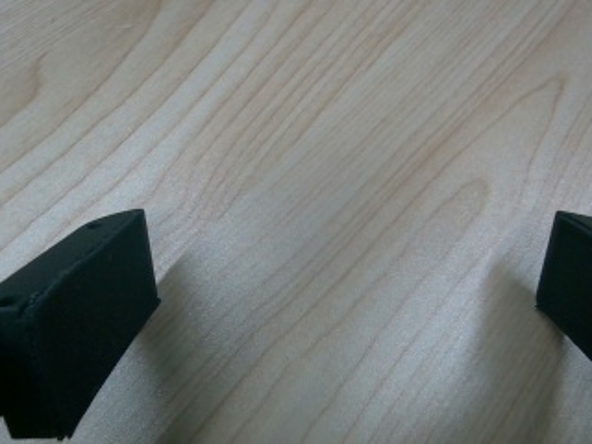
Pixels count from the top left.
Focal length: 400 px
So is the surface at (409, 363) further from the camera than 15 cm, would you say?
No.
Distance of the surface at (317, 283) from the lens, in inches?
3.8 in.
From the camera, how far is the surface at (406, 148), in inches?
4.4 in.
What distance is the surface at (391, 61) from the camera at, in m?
0.126 m.
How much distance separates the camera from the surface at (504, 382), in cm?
8.6 cm.
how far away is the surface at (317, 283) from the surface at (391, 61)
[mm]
76 mm.
